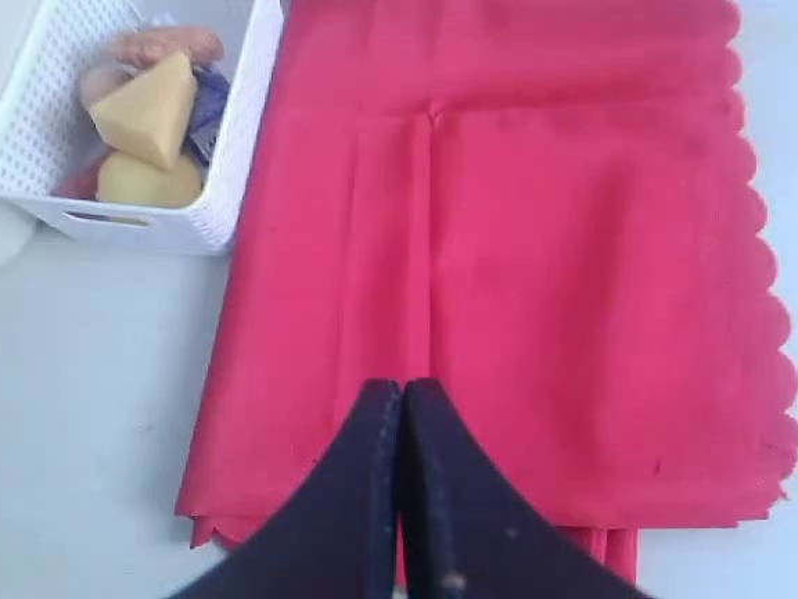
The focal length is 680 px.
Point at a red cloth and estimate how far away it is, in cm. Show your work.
Position in the image: (511, 211)
Edge pixels: (238, 230), (775, 274)
Size in the image = sqrt((775 - 238)^2 + (274 - 230)^2) = 539 px
Physical size ≈ 34.3 cm
Depth = focal length * physical size / size in the image = 680 * 34.3 / 539 = 43.3 cm
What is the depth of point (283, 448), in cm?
40.0
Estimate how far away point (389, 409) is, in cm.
10.2
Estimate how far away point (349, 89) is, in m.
0.490
